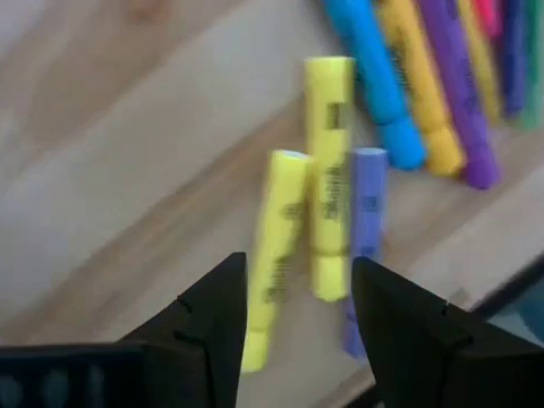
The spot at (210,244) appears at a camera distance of 7.1 in.
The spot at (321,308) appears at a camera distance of 8.4 in.
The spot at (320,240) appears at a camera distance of 7.1 in.
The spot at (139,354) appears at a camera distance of 1.4 in.
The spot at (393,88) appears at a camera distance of 6.4 in.
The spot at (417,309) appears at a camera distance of 2.9 in.
